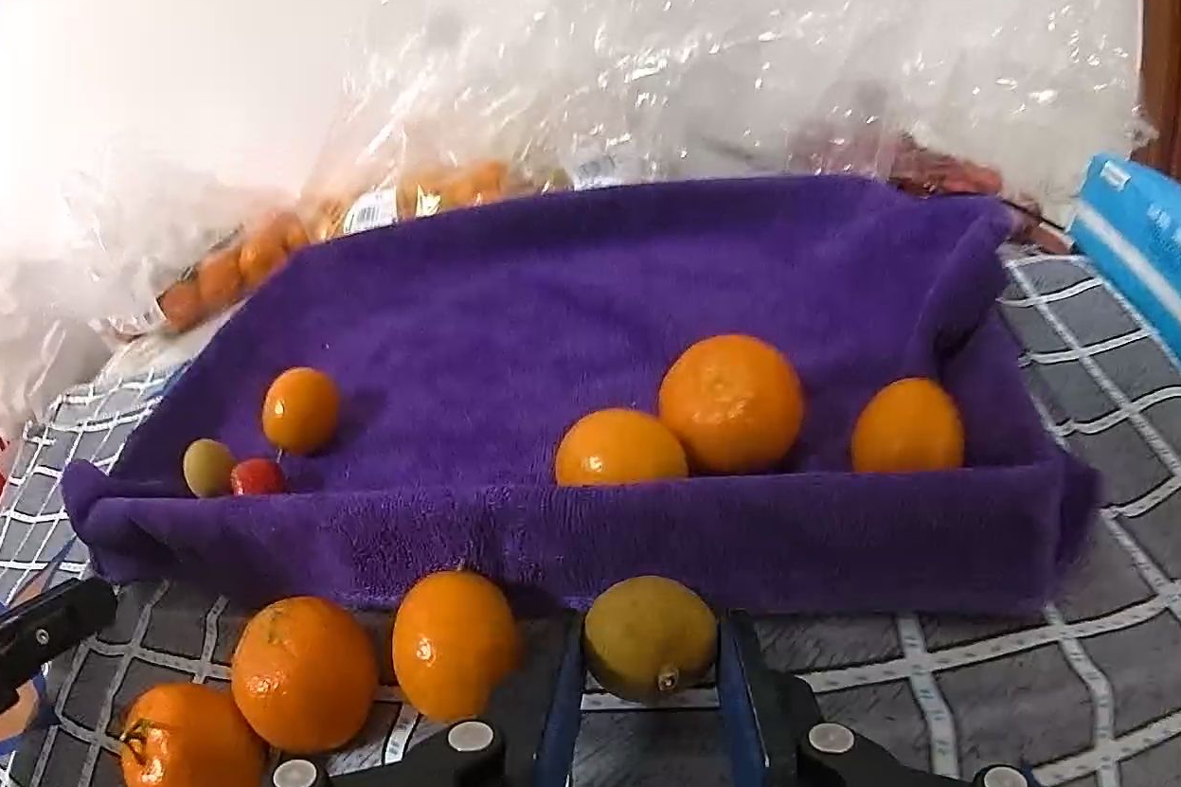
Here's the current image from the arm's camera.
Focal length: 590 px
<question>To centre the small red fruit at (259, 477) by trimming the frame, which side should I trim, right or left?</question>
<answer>right</answer>
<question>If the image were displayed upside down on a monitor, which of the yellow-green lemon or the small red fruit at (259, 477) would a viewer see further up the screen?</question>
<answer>the yellow-green lemon</answer>
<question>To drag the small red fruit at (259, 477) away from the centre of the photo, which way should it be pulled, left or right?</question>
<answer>left</answer>
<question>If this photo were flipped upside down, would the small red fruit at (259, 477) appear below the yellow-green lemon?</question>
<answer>yes</answer>
